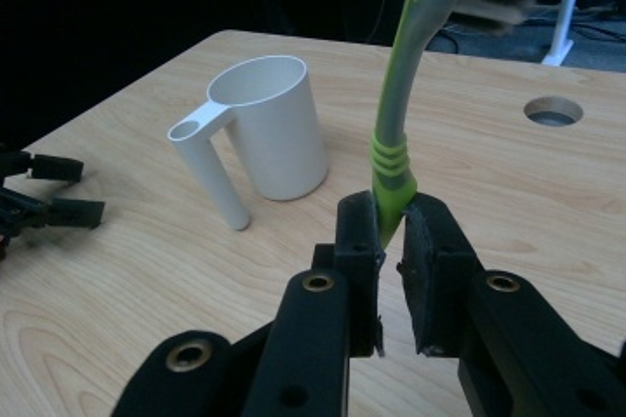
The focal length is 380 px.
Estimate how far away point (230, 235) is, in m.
0.31
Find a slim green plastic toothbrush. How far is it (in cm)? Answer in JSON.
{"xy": [388, 145], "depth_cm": 9.2}
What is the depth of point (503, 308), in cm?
6.5
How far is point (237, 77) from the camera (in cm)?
30.3
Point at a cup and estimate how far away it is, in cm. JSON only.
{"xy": [259, 106], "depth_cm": 25.3}
